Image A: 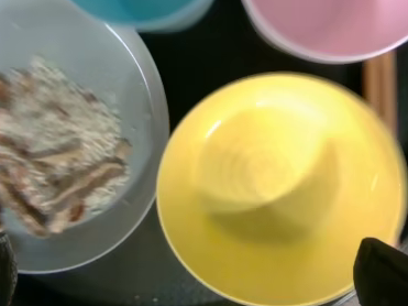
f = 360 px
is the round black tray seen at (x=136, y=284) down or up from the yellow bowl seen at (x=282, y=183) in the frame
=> down
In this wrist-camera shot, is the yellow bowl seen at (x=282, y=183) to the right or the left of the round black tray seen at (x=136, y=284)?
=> right
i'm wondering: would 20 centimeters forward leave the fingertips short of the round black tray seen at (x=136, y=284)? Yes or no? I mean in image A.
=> No.
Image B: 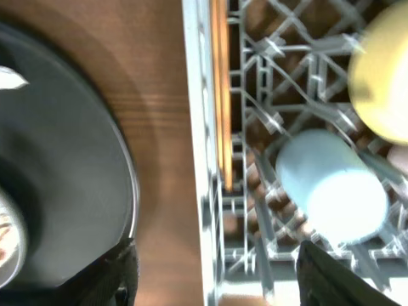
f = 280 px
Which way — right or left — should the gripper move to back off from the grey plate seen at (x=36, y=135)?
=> right
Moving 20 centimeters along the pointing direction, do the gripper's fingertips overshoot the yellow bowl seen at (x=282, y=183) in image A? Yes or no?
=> Yes.
